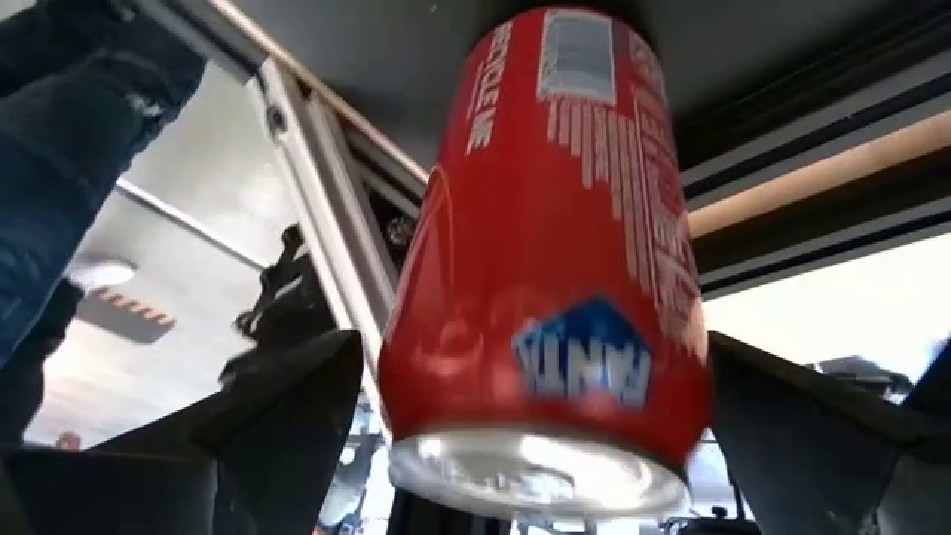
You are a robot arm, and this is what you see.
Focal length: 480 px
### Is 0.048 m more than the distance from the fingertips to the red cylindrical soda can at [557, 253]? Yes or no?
Yes

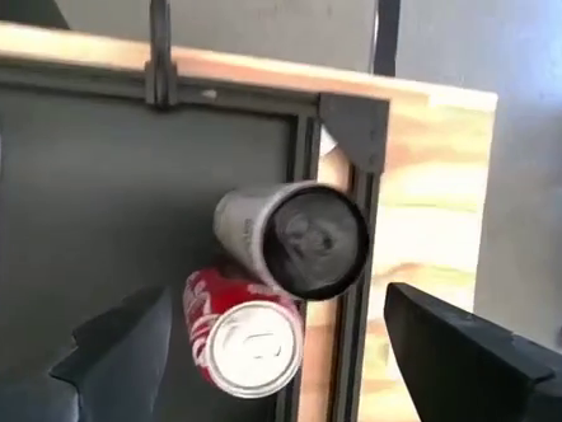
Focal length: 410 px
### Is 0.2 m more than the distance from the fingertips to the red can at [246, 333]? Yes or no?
Yes

